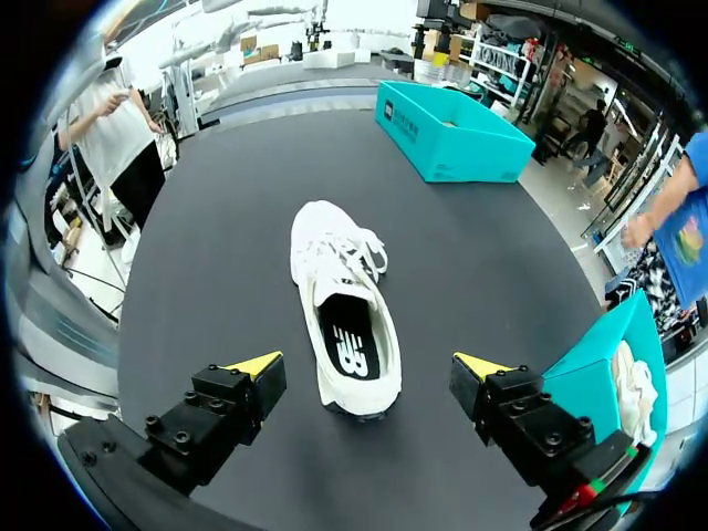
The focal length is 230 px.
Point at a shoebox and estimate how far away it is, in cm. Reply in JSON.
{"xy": [450, 137], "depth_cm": 36.3}
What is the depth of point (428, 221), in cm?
39.7
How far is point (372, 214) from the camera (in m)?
0.393
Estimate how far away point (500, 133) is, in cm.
49.8
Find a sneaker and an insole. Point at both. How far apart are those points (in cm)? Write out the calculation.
Sneaker: at (335, 271), depth ≈ 20.7 cm
Insole: at (345, 320), depth ≈ 24.9 cm
Difference across the image ≈ 5.3 cm
Depth difference = 24.9 - 20.7 = 4.2 cm
Straight-line distance = √(difference across the image² + depth difference²) = √(5.3² + 4.2²) = 6.8 cm
